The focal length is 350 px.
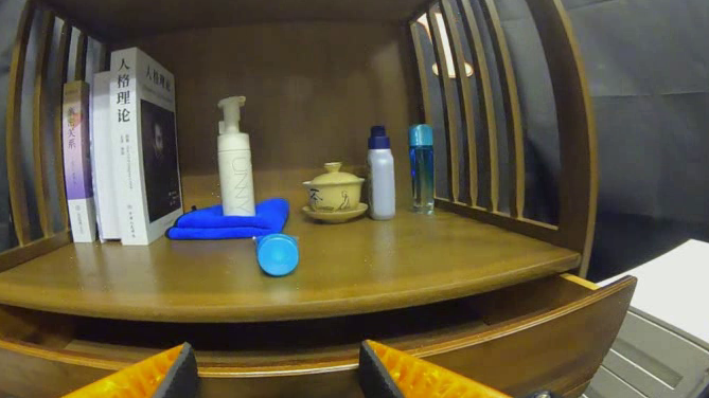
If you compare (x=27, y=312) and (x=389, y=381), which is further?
(x=27, y=312)

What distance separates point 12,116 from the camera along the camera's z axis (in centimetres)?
21.0

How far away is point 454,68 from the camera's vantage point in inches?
17.56

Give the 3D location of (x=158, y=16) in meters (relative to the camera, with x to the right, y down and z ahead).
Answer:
(-0.268, -0.318, 0.384)

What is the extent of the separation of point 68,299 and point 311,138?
438mm

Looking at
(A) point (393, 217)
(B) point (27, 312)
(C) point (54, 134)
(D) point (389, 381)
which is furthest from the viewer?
(A) point (393, 217)

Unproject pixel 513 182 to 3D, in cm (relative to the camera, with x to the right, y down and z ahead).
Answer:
(17.4, -2.0, 34.9)

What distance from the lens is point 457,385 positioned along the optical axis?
0.323 feet

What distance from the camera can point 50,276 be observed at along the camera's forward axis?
0.687 feet

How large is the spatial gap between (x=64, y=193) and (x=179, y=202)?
18.5 cm

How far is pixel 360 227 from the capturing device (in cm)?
42.5

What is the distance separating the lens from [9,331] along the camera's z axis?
0.161 metres

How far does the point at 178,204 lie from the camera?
1.544ft

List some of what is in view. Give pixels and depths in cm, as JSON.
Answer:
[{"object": "blue cylinder", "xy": [278, 253], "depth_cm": 25.3}, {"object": "lidded tea bowl", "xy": [335, 192], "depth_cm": 43.6}, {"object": "countertop", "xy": [391, 268], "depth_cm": 27.0}, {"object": "white pump bottle", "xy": [234, 163], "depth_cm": 41.7}, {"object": "blue bottle", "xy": [422, 168], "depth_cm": 49.3}, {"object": "folded blue cloth", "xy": [229, 223], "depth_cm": 38.4}]

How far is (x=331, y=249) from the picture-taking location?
0.329 metres

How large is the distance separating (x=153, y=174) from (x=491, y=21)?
0.453m

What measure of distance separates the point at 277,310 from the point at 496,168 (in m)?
0.309

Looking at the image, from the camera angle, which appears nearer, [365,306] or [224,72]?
[365,306]
